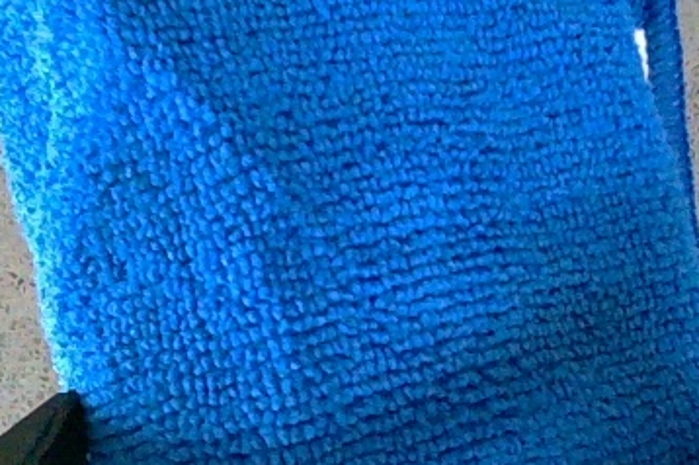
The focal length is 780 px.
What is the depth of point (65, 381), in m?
0.10
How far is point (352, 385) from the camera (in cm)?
9.0
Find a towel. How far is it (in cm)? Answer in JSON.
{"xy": [362, 231], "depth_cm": 9.4}
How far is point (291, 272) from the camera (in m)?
0.09
